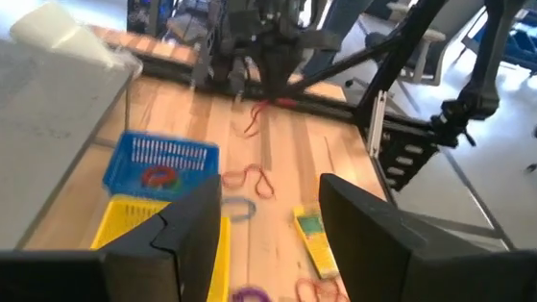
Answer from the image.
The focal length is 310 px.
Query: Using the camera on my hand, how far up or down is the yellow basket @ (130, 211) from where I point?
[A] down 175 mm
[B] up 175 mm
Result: A
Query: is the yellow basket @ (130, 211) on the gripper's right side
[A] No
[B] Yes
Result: A
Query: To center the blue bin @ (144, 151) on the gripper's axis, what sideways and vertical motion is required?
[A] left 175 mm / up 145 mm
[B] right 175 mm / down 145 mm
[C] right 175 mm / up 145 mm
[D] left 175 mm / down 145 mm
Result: D
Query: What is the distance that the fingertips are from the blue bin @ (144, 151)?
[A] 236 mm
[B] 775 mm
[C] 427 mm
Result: C
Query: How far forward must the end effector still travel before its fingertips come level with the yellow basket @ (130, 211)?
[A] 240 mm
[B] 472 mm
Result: A
